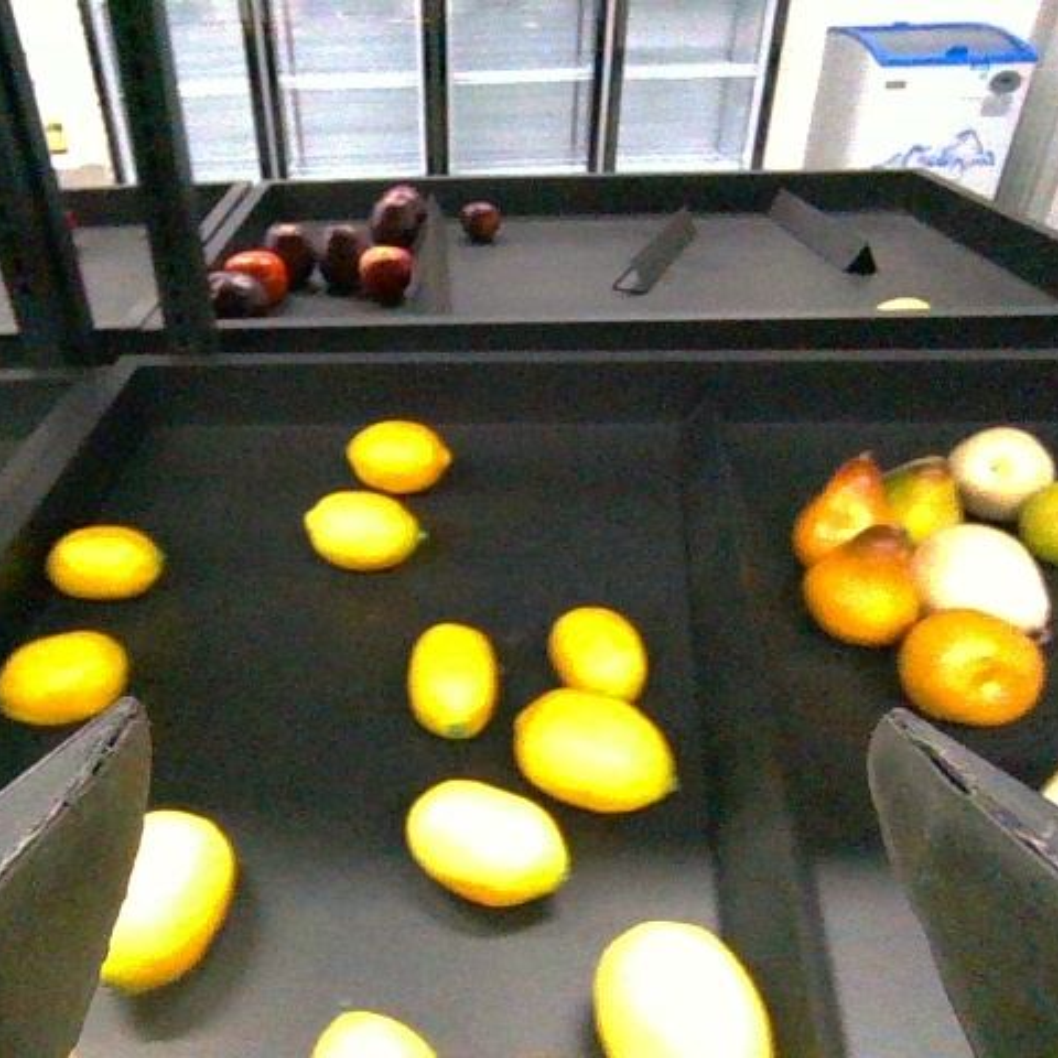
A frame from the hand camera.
Estimate the actual length of the mango. (in cm)
Answer:
9.1 cm
For my lab report, what is the width of the mango, in cm?
Answer:
6.1 cm
How far does the mango lie from the point of view of this shot, in cm?
Answer:
46.2 cm
